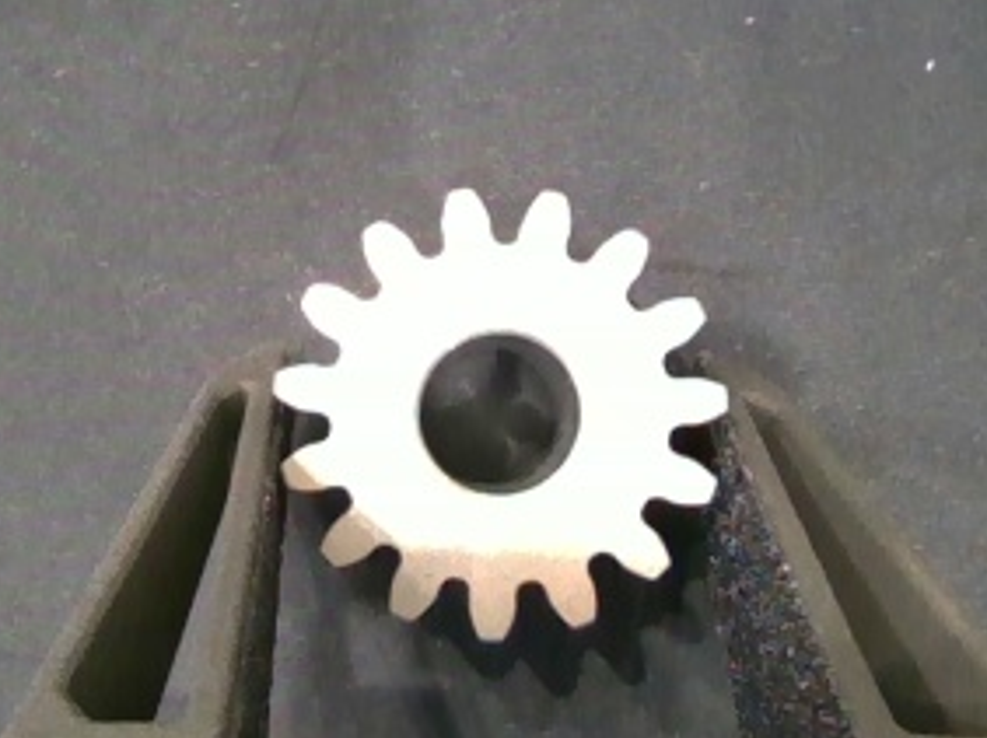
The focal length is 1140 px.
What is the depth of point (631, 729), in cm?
13.2
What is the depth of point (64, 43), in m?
0.134
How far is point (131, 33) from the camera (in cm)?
13.4
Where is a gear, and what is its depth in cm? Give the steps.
Position in the image: (498, 522)
Edges: (329, 432), (718, 386)
Apparent size = sqrt((718 - 329)^2 + (432 - 386)^2) = 392 px
Real size ≈ 3.9 cm
Distance = focal length * real size / apparent size = 1140 * 3.9 / 392 = 11.3 cm
